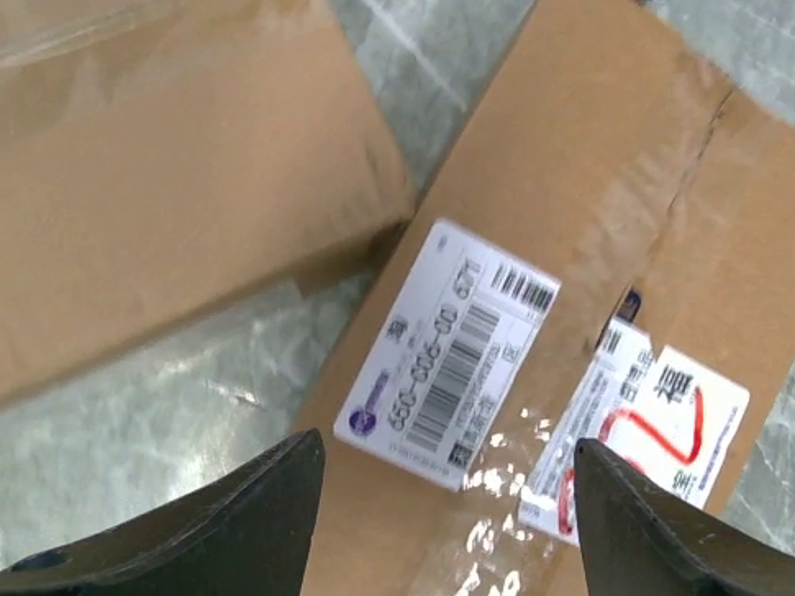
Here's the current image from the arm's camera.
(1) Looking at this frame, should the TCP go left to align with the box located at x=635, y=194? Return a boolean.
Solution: False
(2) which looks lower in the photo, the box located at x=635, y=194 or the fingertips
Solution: The fingertips.
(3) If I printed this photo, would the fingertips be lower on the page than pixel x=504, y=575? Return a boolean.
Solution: False.
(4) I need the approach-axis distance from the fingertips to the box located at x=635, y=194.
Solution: 4.2 in.
